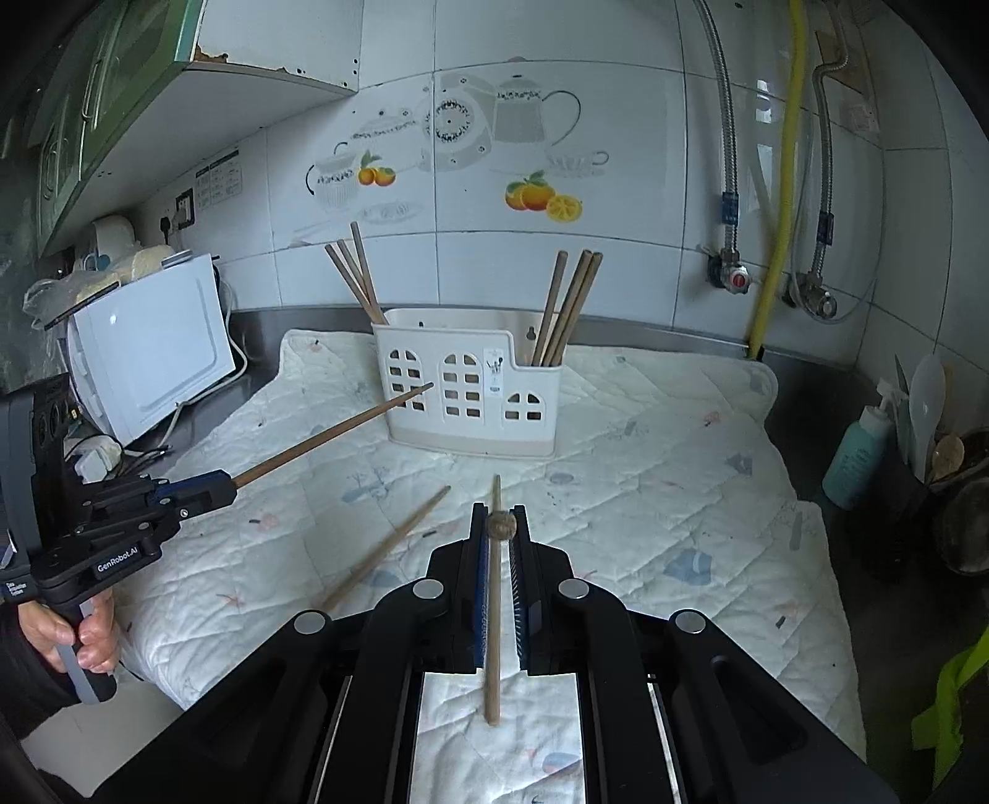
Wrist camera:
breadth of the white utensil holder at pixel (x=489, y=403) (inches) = 7.4
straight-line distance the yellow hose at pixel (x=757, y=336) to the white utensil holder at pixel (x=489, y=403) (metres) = 0.373
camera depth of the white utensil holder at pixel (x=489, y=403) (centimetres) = 38.3
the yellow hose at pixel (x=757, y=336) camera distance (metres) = 0.414
